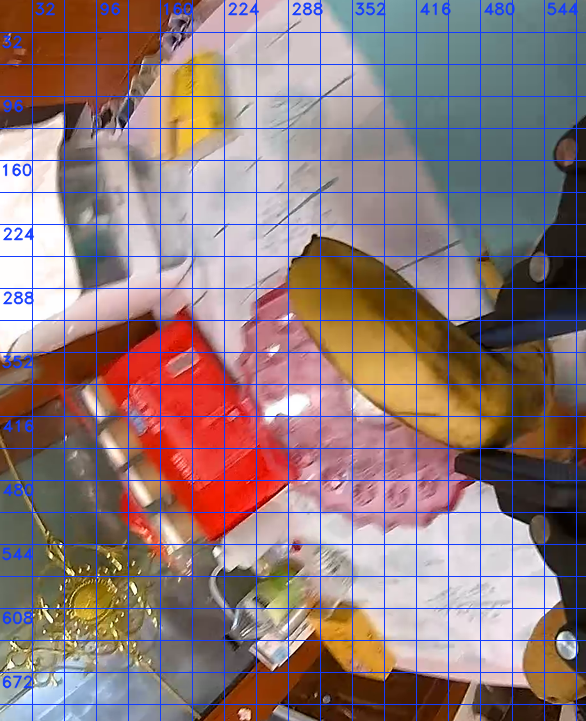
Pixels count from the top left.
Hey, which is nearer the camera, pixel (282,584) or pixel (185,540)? Pixel (185,540)
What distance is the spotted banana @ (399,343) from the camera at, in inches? Roughly 3 inches
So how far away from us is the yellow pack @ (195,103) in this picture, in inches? Roughly 15 inches
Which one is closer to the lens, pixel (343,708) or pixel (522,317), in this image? Pixel (522,317)
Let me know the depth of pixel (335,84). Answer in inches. Roughly 13 inches
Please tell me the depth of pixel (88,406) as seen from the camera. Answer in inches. Roughly 19 inches
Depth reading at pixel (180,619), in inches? Roughly 22 inches
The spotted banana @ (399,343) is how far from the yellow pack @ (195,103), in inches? Roughly 18 inches
